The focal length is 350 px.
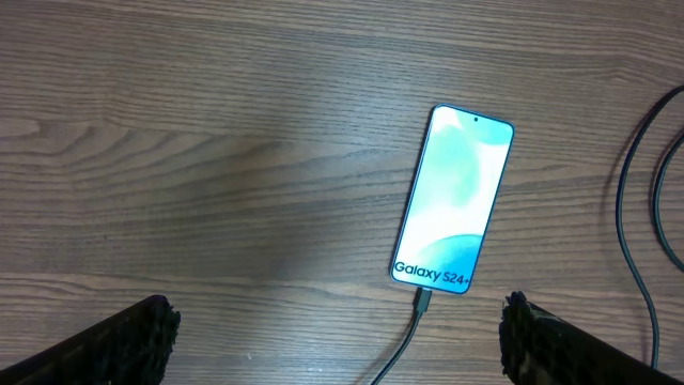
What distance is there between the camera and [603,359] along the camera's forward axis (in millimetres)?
62

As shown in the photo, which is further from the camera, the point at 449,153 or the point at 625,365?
the point at 449,153

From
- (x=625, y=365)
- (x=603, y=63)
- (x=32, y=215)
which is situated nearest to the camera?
(x=625, y=365)

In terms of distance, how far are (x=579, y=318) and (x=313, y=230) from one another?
10.93 inches

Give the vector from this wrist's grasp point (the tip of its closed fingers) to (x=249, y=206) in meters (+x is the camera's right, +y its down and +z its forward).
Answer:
(-0.079, -0.022, 0.200)

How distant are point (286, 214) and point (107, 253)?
0.502 feet

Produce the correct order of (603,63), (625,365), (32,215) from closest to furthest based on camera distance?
(625,365) < (32,215) < (603,63)

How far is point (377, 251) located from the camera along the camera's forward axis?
0.311m

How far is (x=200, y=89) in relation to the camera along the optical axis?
280 mm

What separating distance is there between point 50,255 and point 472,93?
1.252ft

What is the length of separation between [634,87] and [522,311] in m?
0.343

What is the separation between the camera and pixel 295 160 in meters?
0.294

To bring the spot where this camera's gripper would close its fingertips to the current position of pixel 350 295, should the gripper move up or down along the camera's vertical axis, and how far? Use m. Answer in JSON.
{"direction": "down", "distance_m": 0.059}

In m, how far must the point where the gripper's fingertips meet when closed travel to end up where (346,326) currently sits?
0.238

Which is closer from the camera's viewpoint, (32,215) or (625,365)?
(625,365)

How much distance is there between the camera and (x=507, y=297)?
32.9cm

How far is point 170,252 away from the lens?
29.3 cm

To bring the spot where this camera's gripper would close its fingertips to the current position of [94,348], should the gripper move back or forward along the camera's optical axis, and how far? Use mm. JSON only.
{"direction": "back", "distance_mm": 28}

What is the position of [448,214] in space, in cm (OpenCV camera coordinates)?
(9.2, 1.9, 30.5)

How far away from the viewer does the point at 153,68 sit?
10.82 inches

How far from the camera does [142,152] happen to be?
0.281 meters

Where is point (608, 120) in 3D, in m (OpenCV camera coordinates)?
(0.246, -0.068, 0.318)

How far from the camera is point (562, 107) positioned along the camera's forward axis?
0.312 metres

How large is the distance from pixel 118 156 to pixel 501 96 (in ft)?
1.080

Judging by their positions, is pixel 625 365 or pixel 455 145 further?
pixel 455 145

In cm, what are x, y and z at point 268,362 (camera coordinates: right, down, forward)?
(-6.8, 15.3, 31.3)

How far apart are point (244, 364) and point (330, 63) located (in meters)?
0.274
